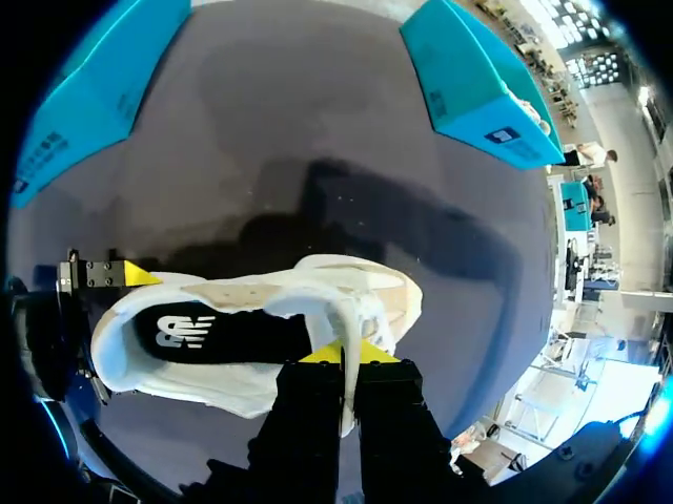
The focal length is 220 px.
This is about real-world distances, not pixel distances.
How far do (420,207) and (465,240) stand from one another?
0.10m

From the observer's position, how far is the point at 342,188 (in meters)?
0.23

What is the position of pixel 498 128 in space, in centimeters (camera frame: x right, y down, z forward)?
(22.8, -20.1, 24.2)

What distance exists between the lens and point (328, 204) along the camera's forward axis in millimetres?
222

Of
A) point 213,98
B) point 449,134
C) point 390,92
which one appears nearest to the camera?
point 213,98

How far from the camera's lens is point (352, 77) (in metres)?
0.23

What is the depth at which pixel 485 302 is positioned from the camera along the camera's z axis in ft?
1.12

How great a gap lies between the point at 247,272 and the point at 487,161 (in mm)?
441

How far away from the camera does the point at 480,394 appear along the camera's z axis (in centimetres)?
36.9

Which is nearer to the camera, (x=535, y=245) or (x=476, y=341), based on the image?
(x=476, y=341)

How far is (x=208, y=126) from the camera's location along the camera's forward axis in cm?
16.5

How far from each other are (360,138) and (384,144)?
0.109 feet

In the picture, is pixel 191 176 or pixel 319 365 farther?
pixel 191 176

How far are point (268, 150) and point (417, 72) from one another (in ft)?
0.99

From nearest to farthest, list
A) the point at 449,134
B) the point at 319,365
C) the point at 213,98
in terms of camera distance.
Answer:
the point at 319,365 → the point at 213,98 → the point at 449,134

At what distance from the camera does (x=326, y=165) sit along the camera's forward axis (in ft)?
0.72

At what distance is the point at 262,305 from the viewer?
0.11 metres

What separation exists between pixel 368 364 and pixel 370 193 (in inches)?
7.60

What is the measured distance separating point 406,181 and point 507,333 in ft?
1.37

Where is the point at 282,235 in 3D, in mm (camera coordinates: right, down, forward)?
(-66, -22, 205)

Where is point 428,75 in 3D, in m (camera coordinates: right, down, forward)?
(0.126, -0.300, 0.252)

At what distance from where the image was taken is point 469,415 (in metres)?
0.36
